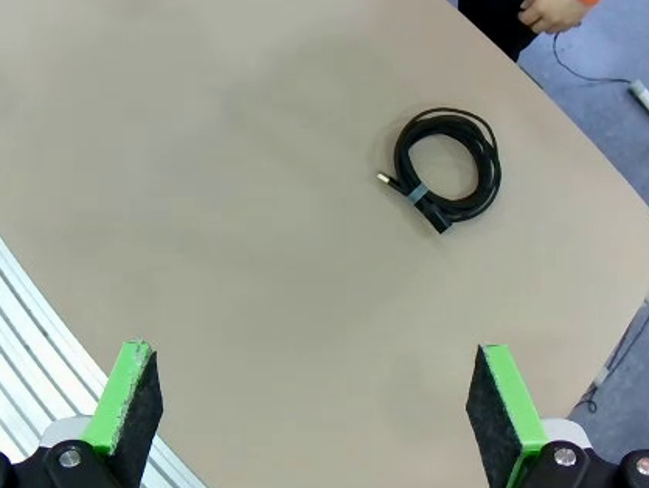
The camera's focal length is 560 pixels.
Looking through the camera, the spot at column 218, row 233 is about 55.1 cm away.
Looking through the camera, the spot at column 419, row 38 is about 65.6 cm away.
Looking through the camera, the spot at column 142, row 288 is about 52.4 cm away.
Looking through the camera, the spot at column 429, row 173 is about 60.9 cm away.
Looking through the camera, the spot at column 283, row 114 is about 59.6 cm away.
Looking through the camera, the spot at column 642, row 106 is about 187.4 cm away.
